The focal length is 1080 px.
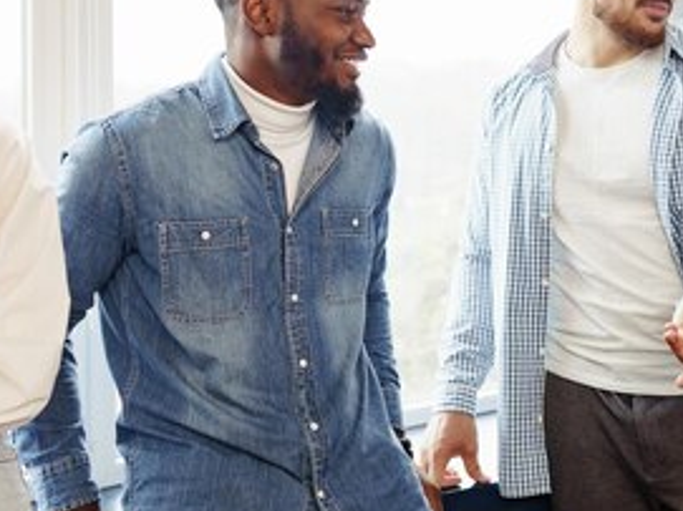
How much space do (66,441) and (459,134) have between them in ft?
3.60

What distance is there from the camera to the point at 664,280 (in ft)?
5.36

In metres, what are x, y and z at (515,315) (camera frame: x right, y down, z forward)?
(0.28, 0.10, 1.71)

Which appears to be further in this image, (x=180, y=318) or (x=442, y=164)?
(x=442, y=164)

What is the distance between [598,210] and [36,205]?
905mm

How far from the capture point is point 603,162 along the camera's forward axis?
168 cm

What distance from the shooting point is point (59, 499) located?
4.44 ft

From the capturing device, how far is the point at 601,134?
1.70m

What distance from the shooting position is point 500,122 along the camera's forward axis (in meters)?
1.82

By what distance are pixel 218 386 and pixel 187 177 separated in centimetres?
26

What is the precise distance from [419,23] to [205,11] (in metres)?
0.46

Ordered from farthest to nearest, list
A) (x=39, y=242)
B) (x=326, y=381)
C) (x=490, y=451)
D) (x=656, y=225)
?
1. (x=490, y=451)
2. (x=656, y=225)
3. (x=326, y=381)
4. (x=39, y=242)

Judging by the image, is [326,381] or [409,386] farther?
[409,386]

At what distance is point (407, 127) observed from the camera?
2.08 m

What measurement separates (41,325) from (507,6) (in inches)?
55.7

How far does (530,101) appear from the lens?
176 cm

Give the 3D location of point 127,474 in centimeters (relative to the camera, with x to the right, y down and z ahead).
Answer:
(-27, 27, 136)

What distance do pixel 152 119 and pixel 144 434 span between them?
391mm

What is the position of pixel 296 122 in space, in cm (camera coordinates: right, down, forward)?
(-6, -18, 143)

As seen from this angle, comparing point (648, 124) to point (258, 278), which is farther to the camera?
point (648, 124)

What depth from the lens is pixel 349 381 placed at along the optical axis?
138 centimetres

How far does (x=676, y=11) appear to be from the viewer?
2.42 m

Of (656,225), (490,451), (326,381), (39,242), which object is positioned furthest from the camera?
(490,451)
